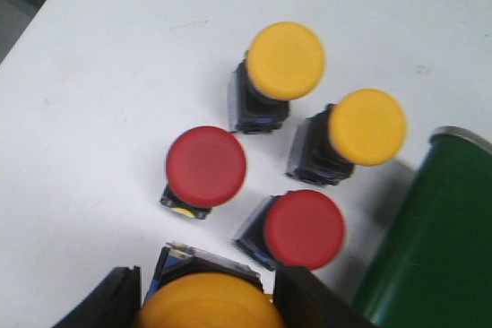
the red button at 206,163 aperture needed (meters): 0.037
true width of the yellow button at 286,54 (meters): 0.036
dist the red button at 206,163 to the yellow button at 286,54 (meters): 0.066
